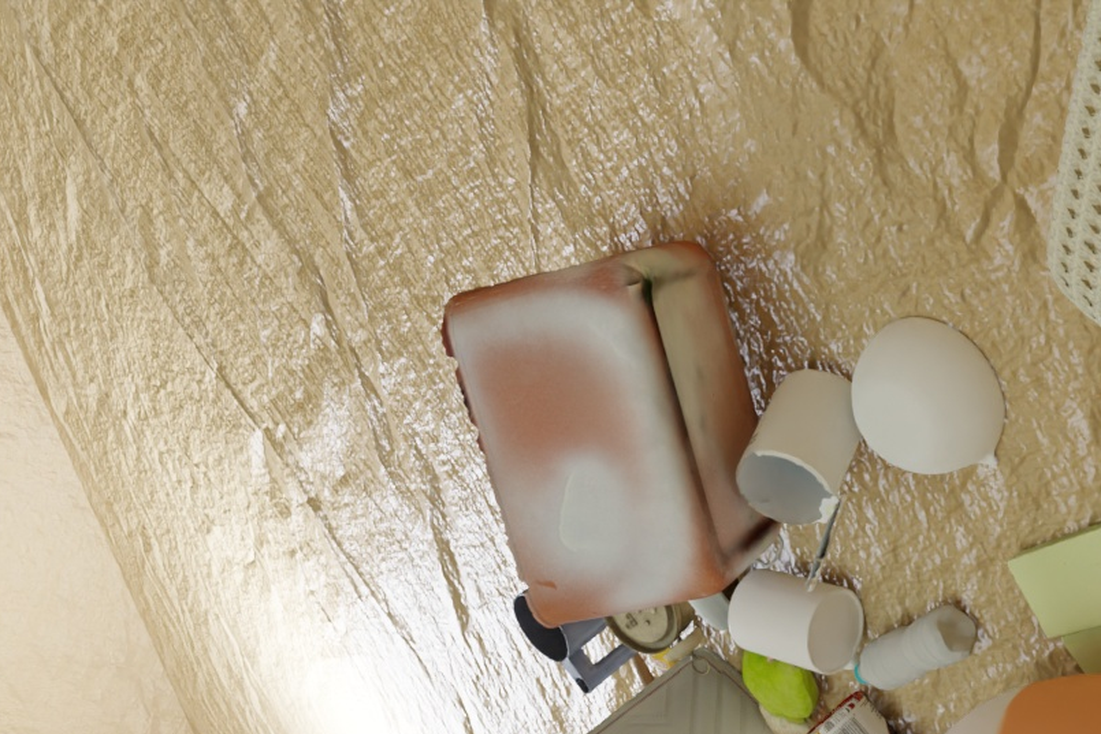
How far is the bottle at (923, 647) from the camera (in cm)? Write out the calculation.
Edges: (857, 679), (975, 620)
Real size ≈ 10.6 cm
Size in pixels = sqrt((975 - 857)^2 + (679 - 620)^2) = 132 px
Focal length ≈ 1250 px
Depth = focal length * real size / size in pixels = 1250 * 10.6 / 132 = 100.4 cm
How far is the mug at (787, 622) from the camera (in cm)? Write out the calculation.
Edges: (729, 602), (863, 639)
Real size ≈ 12.0 cm
Size in pixels = sqrt((863 - 729)^2 + (639 - 602)^2) = 139 px
Depth = focal length * real size / size in pixels = 1250 * 12.0 / 139 = 107.9 cm
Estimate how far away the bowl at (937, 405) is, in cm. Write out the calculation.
Edges: (927, 317), (927, 475)
Real size ≈ 10.8 cm
Size in pixels = 475 - 317 = 158 px
Depth = focal length * real size / size in pixels = 1250 * 10.8 / 158 = 85.4 cm
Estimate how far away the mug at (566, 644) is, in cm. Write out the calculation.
Edges: (519, 594), (608, 677)
Real size ≈ 12.5 cm
Size in pixels = sqrt((608 - 519)^2 + (677 - 594)^2) = 122 px
Depth = focal length * real size / size in pixels = 1250 * 12.5 / 122 = 128.1 cm
